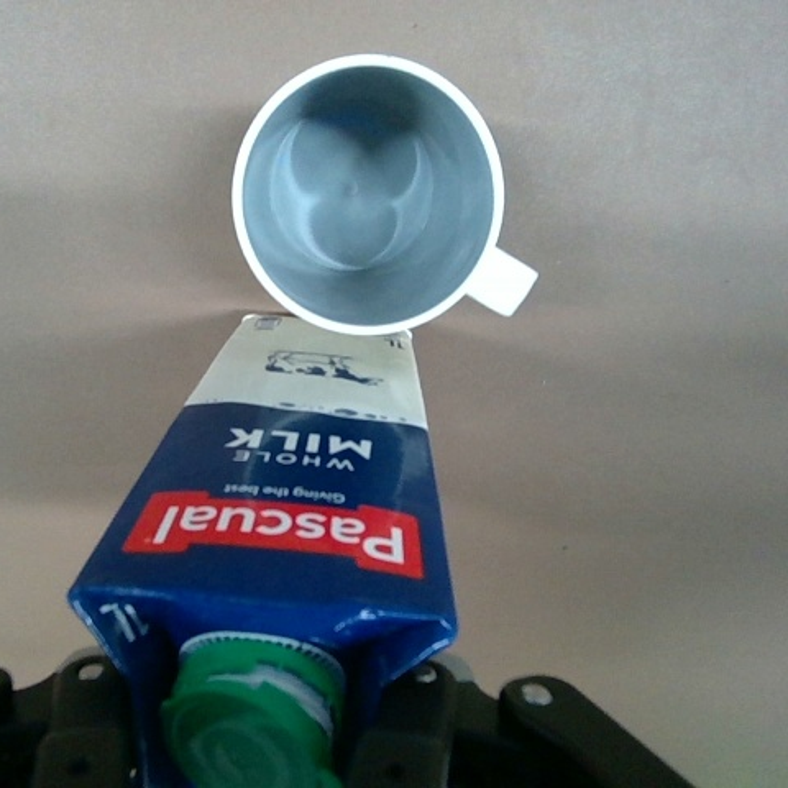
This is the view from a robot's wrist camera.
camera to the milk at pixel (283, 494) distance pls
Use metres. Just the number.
0.136

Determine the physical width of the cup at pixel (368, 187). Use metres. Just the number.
0.079

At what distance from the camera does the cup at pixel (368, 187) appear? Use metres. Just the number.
0.272

